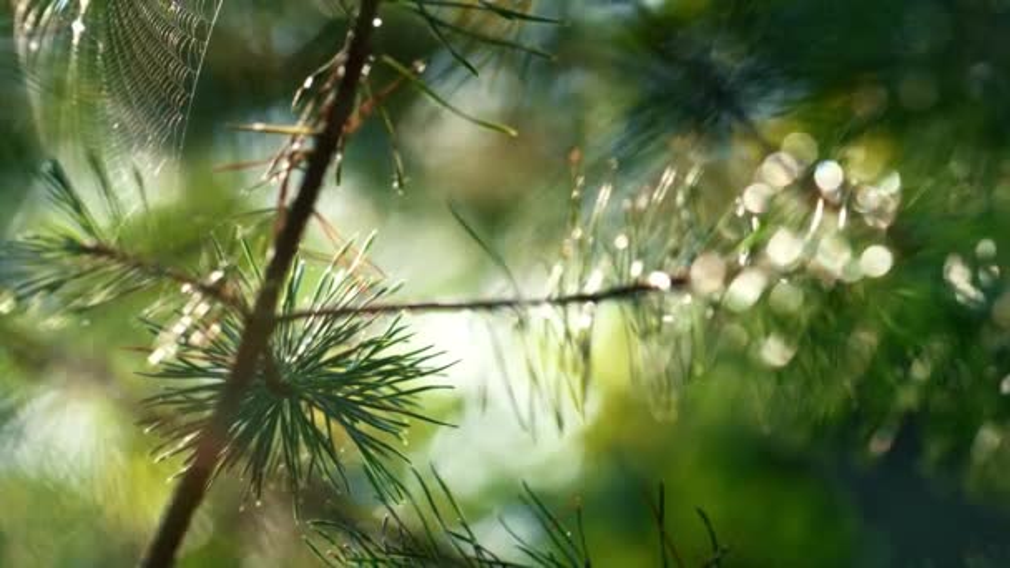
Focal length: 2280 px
* **viewer distance to the horizontal branch seen at 502,303:** 66 cm
* **viewer distance to point 907,218:** 71 cm
* **camera-to-point 688,301 distance:** 69 cm
* **line length the horizontal branch seen at 502,303 to point 688,301:** 6 cm
